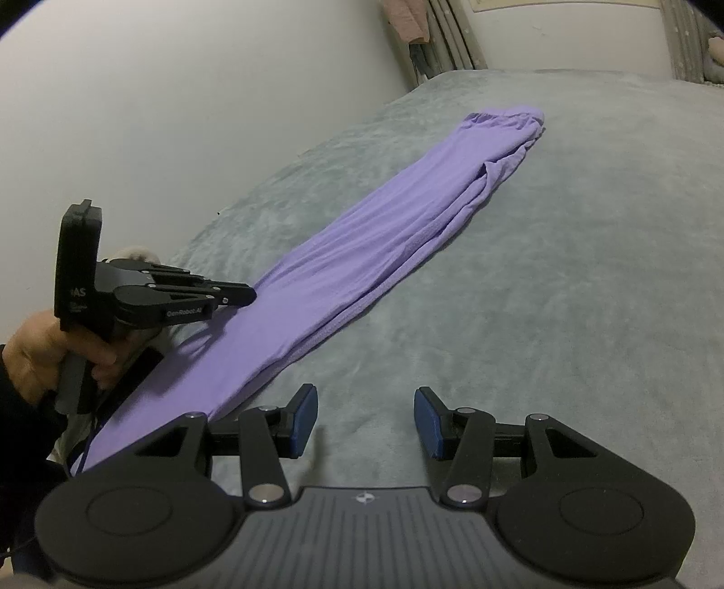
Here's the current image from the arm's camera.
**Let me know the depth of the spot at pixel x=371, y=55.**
It's about 1799 mm away.

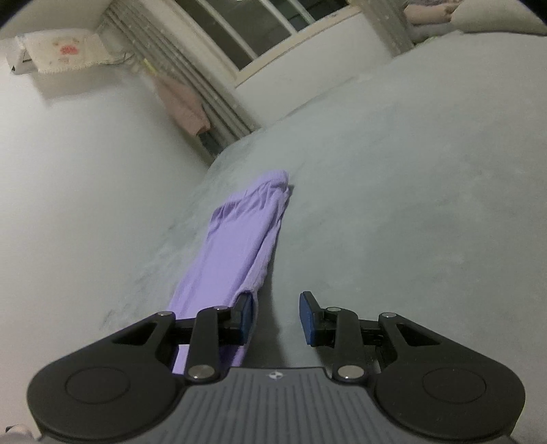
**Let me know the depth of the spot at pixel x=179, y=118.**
It's about 1900 mm away.

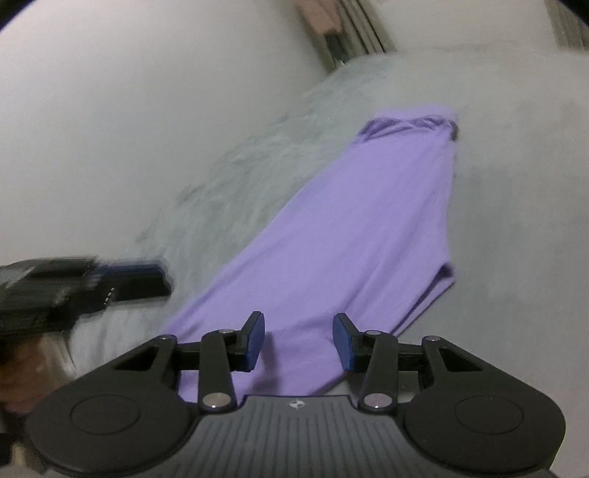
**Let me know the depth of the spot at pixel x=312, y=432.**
It's about 47 mm away.

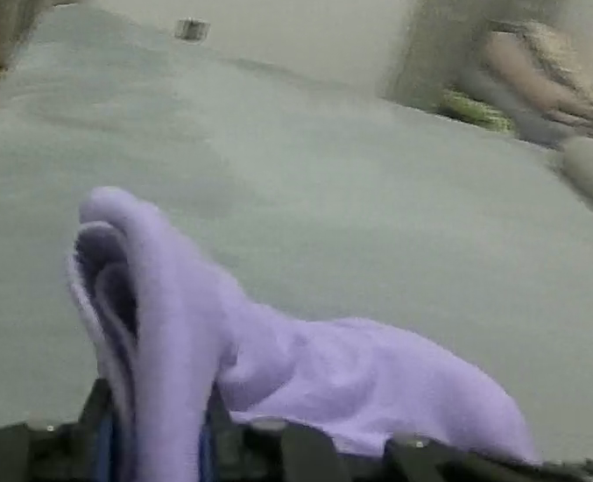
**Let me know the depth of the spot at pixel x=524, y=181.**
It's about 1572 mm away.

